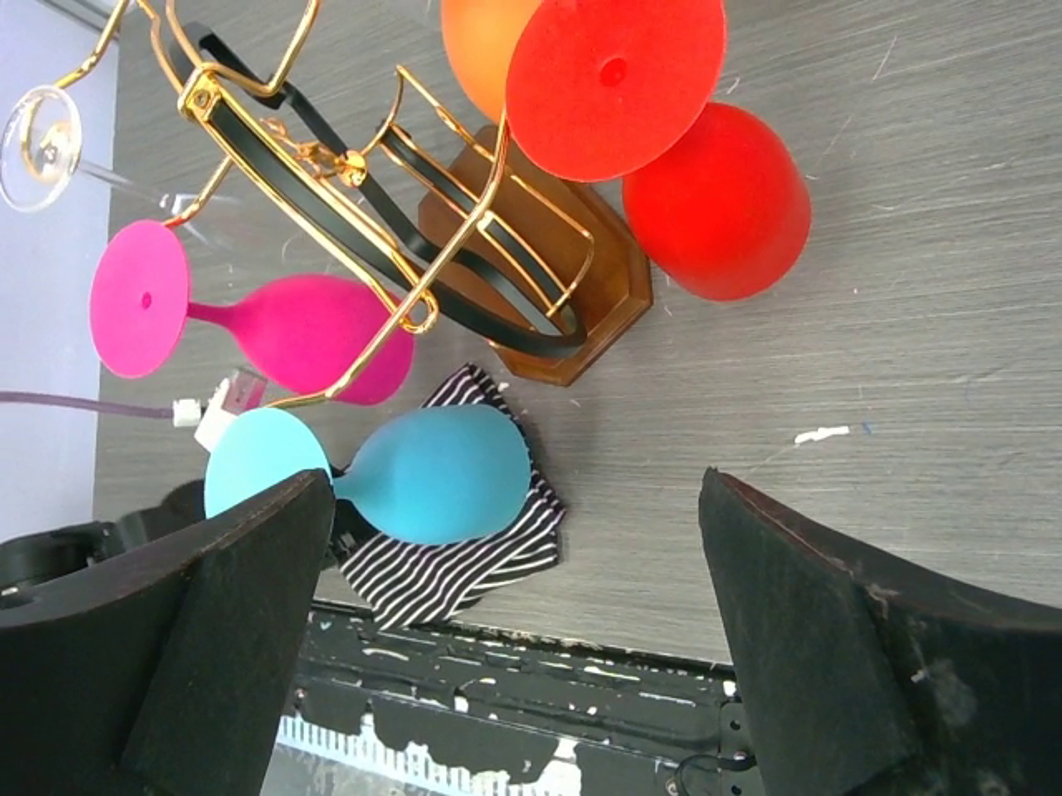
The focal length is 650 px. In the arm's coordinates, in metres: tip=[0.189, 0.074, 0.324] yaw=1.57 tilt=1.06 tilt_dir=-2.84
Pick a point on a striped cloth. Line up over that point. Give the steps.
Striped cloth: at (415, 584)
Spot straight below the gripper: (750, 477)
Error right in the image ≈ -0.267 m
Error up in the image ≈ -0.088 m
Image right, in the arm's axes = (cos(yaw), sin(yaw)) = (cos(1.57), sin(1.57)) = (0.001, 1.000)
Image up, in the arm's axes = (-sin(yaw), cos(yaw)) = (-1.000, 0.001)
Move = error right × image right + error up × image up = -0.267 × (0.001, 1.000) + (-0.088) × (-1.000, 0.001) = (0.088, -0.267) m
Target = tip + move = (0.189, 0.074) + (0.088, -0.267) = (0.277, -0.193) m
Length of the move = √(0.088² + (-0.267)²) = 0.281 m
Already lined up (within 0.02 m)? 0.281 ≥ 0.02, so no
